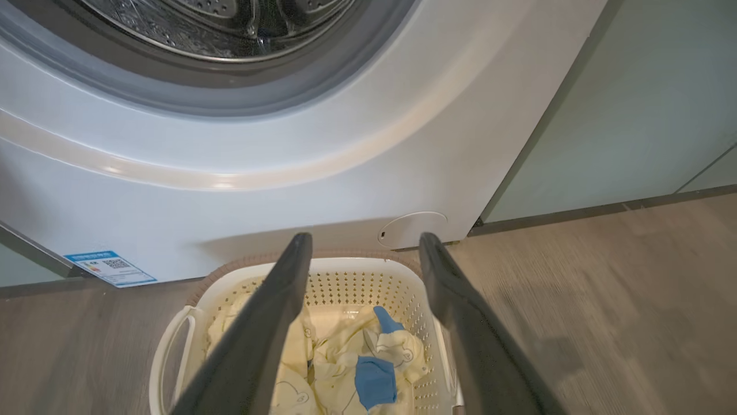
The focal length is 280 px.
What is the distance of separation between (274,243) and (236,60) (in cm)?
24.2

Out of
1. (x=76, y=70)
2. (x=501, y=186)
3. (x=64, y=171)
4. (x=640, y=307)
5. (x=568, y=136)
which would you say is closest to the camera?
(x=76, y=70)

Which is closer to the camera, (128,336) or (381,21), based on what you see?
(381,21)

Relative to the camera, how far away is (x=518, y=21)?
205 mm

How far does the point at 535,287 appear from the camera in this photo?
485 millimetres

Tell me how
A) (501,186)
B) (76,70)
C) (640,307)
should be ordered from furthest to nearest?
1. (640,307)
2. (501,186)
3. (76,70)

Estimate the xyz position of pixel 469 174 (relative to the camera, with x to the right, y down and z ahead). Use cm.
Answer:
(12.4, -3.3, 34.6)

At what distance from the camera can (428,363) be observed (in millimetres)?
320

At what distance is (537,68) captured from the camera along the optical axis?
24.0cm

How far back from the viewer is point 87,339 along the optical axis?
42.6 centimetres

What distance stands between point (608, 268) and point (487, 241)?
22.5 cm

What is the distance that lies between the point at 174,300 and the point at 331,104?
1.419 feet

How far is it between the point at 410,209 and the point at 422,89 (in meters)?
0.175

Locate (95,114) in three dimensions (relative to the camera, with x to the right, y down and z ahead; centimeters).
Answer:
(-22.5, -7.2, 22.3)

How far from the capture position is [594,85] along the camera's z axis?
0.869 ft

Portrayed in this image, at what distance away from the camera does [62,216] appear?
288mm

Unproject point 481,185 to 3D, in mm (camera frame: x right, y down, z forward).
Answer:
(148, -21, 370)

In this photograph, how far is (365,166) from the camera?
12.00 inches

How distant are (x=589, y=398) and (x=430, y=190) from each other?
37.6 cm

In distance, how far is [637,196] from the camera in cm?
48.8

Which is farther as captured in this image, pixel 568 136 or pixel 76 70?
pixel 568 136

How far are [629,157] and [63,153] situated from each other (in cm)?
65.0

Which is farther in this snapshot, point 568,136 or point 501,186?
point 501,186
